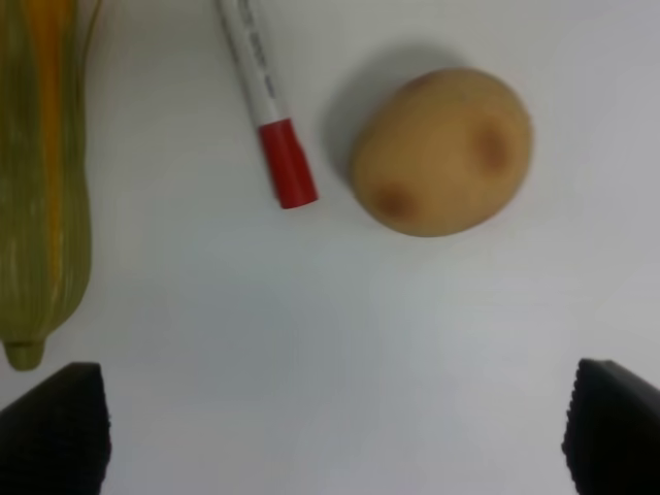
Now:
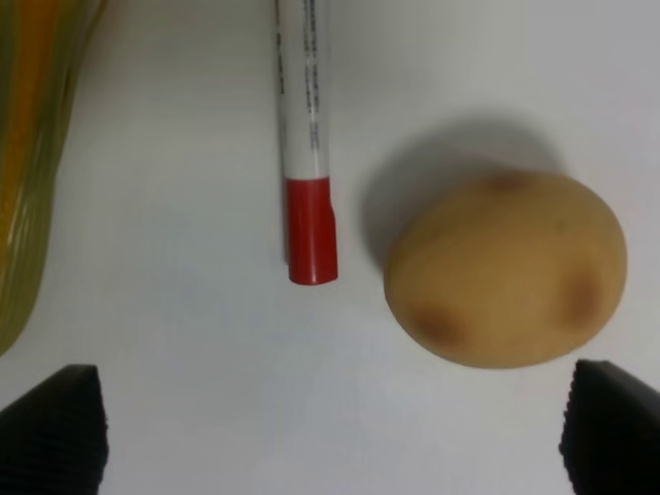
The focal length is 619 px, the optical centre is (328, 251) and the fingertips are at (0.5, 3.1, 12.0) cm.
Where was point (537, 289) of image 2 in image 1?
[457, 149]
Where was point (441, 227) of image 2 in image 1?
[379, 125]
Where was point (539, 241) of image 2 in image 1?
[450, 113]
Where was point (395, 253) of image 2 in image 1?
[352, 159]
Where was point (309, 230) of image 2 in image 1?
[285, 161]
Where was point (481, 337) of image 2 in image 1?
[428, 203]
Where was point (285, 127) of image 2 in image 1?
[246, 86]
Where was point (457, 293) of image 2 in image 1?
[401, 170]
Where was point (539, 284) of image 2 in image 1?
[458, 145]
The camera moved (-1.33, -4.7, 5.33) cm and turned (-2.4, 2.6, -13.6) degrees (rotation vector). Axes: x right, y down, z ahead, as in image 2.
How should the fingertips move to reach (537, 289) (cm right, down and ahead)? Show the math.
In image 1: (457, 149)
Lens distortion: small
Corrected for the turn = (457, 149) rotated by (2.4, -2.6, 13.6) degrees = (452, 153)
Parallax in y = 153 − 289 = -136 px
Pixels from centre = 153 − 251 = -98 px
Depth = (focal length × move down − pixels from centre × move ahead) ÷ parallax = (619 × (-4.7) − (-98) × 5.33) ÷ (-136) = (-2909.3 − (-522.34)) ÷ (-136) = -2386.96 ÷ (-136) = 17.6 cm
Right of the camera = (x − centre x) × depth ÷ focal length = (537 − 328) × 17.6 ÷ 619 = 5.9 cm
Down from the camera = (y − centre y) × depth ÷ focal length = (289 − 251) × 17.6 ÷ 619 = 1.1 cm
Offset = (right, down, depth) − fingertips = (5.9, 1.1, 17.6) − (0.5, 3.1, 12.0) = (5.4, -2.0, 5.6) cm
Is that point where the fingertips would close? no
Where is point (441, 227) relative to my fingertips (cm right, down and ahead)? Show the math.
In image 1: (379, 125)
Lens distortion: small
Corrected for the turn = (379, 125) rotated by (2.4, -2.6, 13.6) degrees = (383, 111)
Parallax in y = 111 − 227 = -116 px
Pixels from centre = 111 − 251 = -140 px
Depth = (focal length × move down − pixels from centre × move ahead) ÷ parallax = (619 × (-4.7) − (-140) × 5.33) ÷ (-116) = (-2909.3 − (-746.2)) ÷ (-116) = -2163.1 ÷ (-116) = 18.6 cm
Right of the camera = (x − centre x) × depth ÷ focal length = (441 − 328) × 18.6 ÷ 619 = 3.4 cm
Down from the camera = (y − centre y) × depth ÷ focal length = (227 − 251) × 18.6 ÷ 619 = -0.7 cm
Offset = (right, down, depth) − fingertips = (3.4, -0.7, 18.6) − (0.5, 3.1, 12.0) = (2.9, -3.8, 6.6) cm
Is that point where the fingertips would close? no
